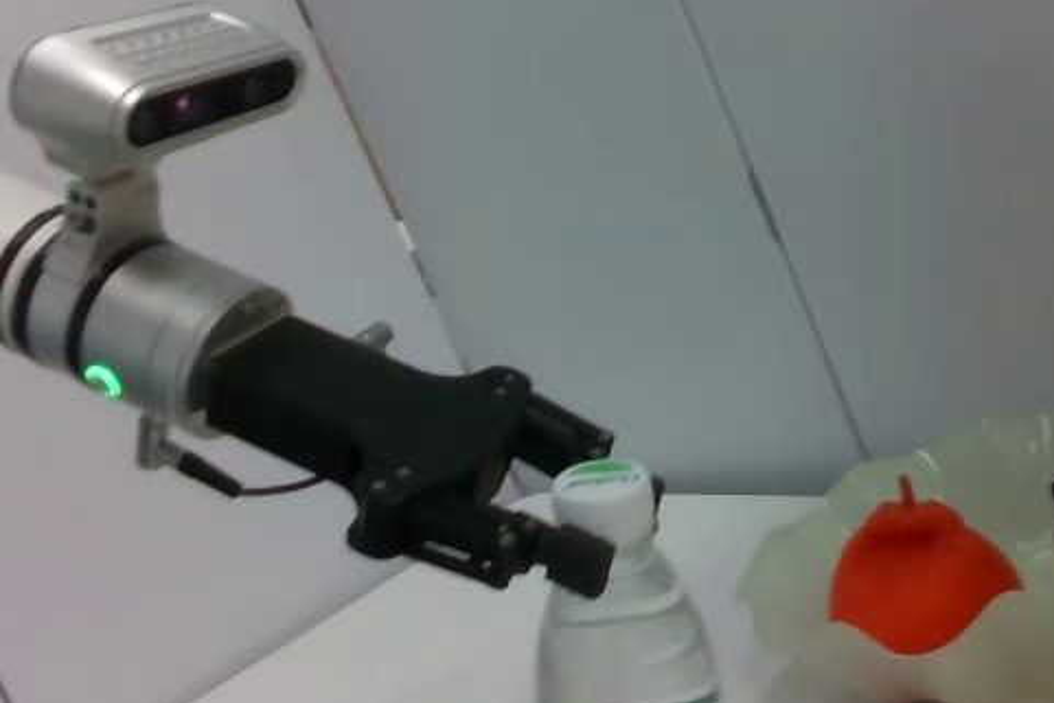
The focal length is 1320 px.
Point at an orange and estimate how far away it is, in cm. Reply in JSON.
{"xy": [923, 574], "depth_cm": 55.8}
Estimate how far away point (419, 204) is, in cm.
107.7
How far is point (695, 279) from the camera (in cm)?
88.9
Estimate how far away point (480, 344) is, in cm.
110.1
